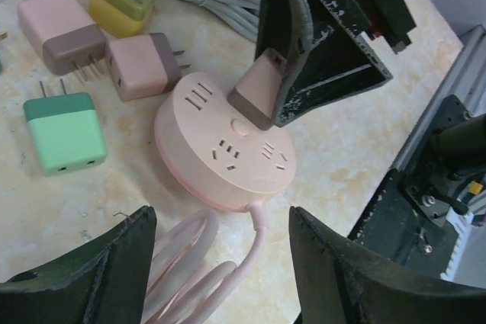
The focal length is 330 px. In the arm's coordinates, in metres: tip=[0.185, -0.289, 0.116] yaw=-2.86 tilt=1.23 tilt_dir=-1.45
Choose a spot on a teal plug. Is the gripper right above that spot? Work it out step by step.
Teal plug: at (62, 118)
Going straight down, the gripper lands at: (176, 235)
Error right in the picture ≈ -0.077 m
Error up in the picture ≈ 0.067 m
Picture right, in the arm's axes = (cos(yaw), sin(yaw)) = (cos(-2.86), sin(-2.86)) = (-0.961, -0.278)
Picture up, in the arm's axes = (-sin(yaw), cos(yaw)) = (0.278, -0.961)
Move = error right * picture right + error up * picture up = -0.077 * (-0.961, -0.278) + 0.067 * (0.278, -0.961) = (0.093, -0.043) m
New position = tip + move = (0.185, -0.289) + (0.093, -0.043) = (0.278, -0.332) m
Length of the move = sqrt(0.093^2 + (-0.043)^2) = 0.102 m
Lined up (within 0.02 m)? 0.102 >= 0.02, so no
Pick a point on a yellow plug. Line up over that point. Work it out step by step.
Yellow plug: at (120, 6)
Going straight down, the gripper lands at: (176, 235)
Error right in the picture ≈ -0.053 m
Error up in the picture ≈ 0.156 m
Picture right, in the arm's axes = (cos(yaw), sin(yaw)) = (cos(-2.86), sin(-2.86)) = (-0.961, -0.278)
Picture up, in the arm's axes = (-sin(yaw), cos(yaw)) = (0.278, -0.961)
Move = error right * picture right + error up * picture up = -0.053 * (-0.961, -0.278) + 0.156 * (0.278, -0.961) = (0.094, -0.135) m
New position = tip + move = (0.185, -0.289) + (0.094, -0.135) = (0.279, -0.424) m
Length of the move = sqrt(0.094^2 + (-0.135)^2) = 0.165 m
Already lined up (within 0.02 m)? 0.165 >= 0.02, so no
